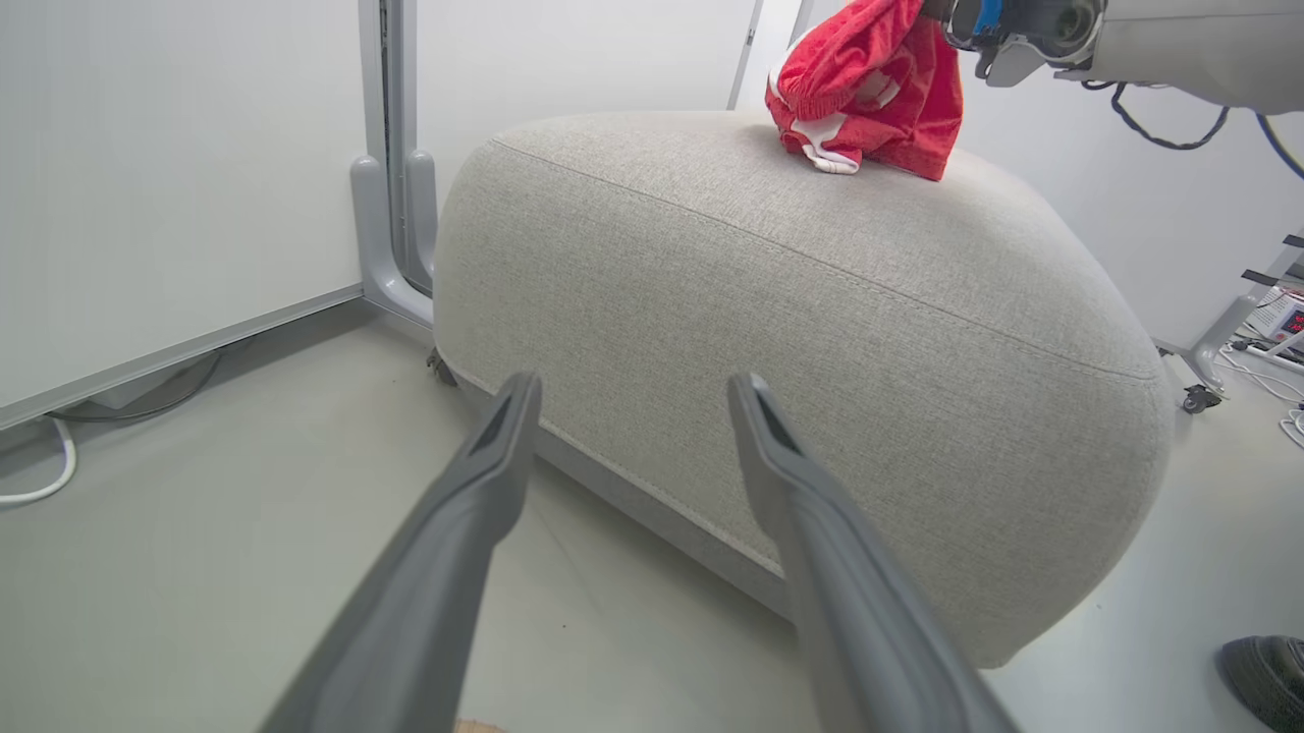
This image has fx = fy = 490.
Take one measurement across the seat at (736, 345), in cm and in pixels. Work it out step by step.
Actual span ≈ 52.9 cm
Edges: (437, 265), (1168, 462)
Span in the image = √((1168 - 437)² + (462 - 265)²) = 757 px
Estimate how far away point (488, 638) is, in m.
0.395
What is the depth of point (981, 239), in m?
0.317
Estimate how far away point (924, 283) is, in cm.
28.0
